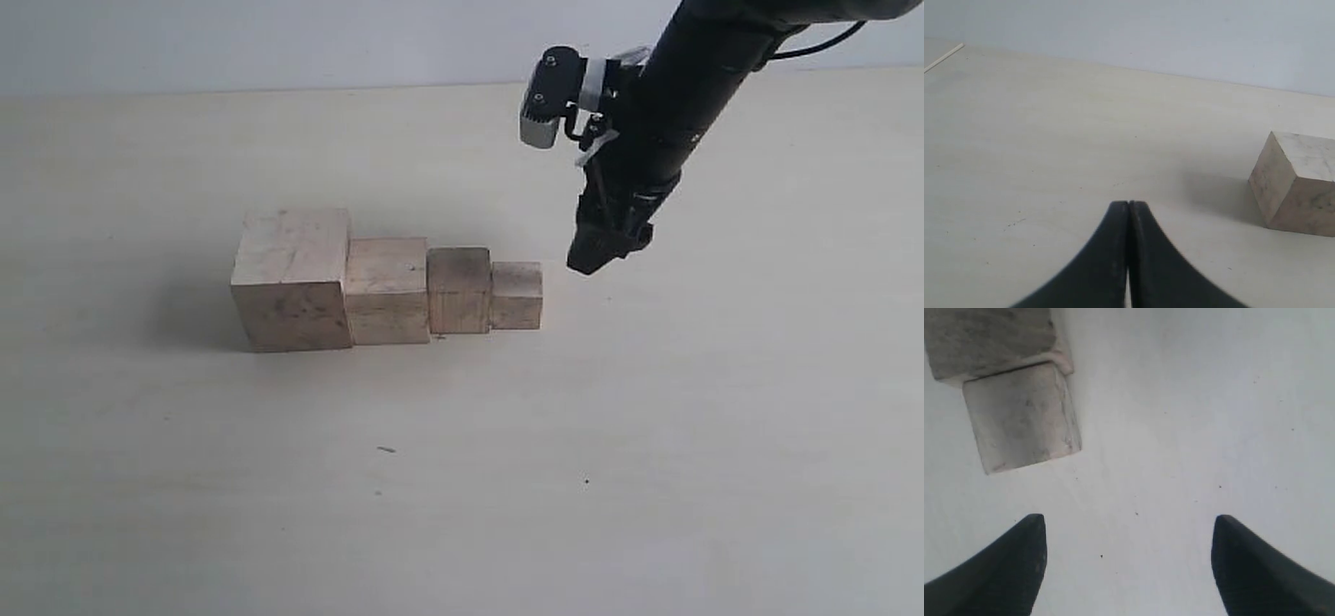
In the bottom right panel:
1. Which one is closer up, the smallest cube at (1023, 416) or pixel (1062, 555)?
The smallest cube at (1023, 416).
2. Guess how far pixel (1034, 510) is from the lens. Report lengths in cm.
17.6 centimeters.
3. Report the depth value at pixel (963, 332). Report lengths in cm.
11.6 centimeters.
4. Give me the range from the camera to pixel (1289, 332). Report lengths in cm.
17.5 centimeters.
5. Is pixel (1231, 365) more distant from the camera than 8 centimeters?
Yes.
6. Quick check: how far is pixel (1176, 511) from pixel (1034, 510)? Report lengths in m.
0.079 meters.
